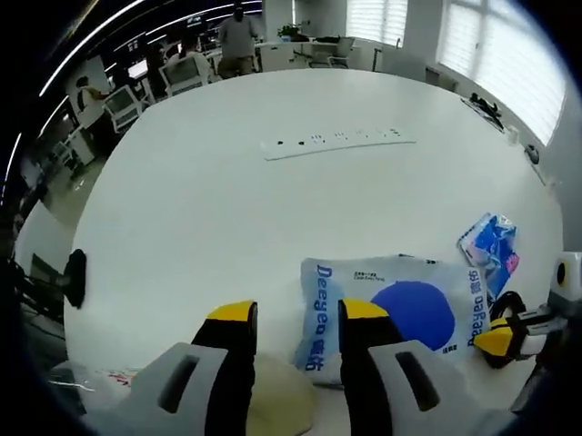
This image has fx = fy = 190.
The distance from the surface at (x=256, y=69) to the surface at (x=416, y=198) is 2.826 m.
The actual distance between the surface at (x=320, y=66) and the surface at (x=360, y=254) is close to 2.932 m.
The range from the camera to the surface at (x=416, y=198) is 0.226 m.
